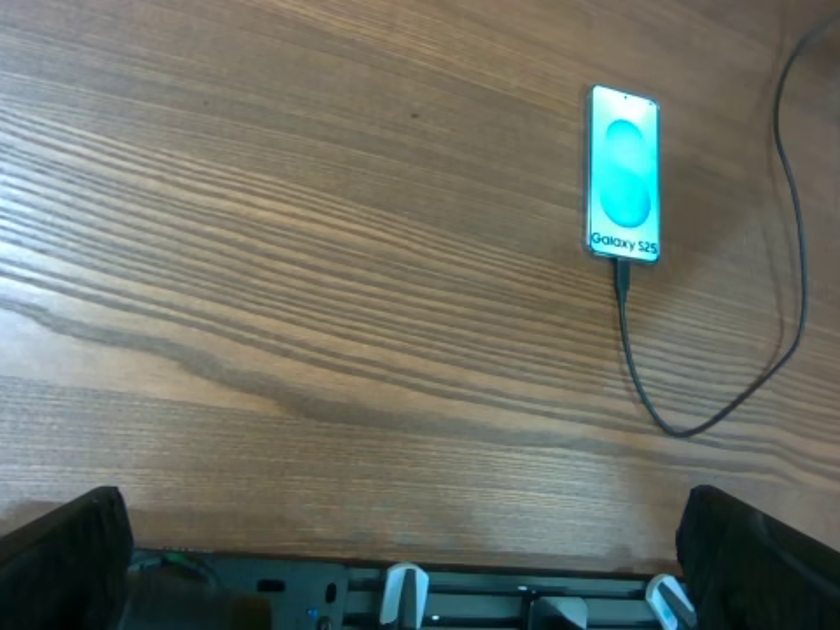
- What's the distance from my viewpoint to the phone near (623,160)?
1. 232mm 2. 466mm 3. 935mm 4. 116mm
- 2
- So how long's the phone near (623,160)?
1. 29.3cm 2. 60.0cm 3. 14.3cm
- 3
